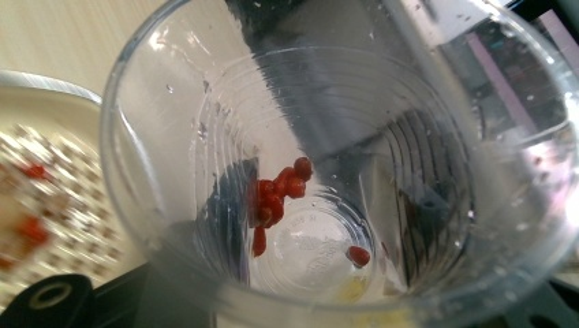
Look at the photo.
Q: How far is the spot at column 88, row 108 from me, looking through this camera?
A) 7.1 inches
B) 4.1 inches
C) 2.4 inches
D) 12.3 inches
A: A
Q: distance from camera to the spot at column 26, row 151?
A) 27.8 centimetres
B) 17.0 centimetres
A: B
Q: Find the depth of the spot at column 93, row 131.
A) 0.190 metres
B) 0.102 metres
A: A
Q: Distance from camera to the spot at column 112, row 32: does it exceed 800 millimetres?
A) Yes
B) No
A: B
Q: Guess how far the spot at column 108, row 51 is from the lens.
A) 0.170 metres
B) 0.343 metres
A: B
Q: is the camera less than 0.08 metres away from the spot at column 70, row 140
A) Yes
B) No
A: B
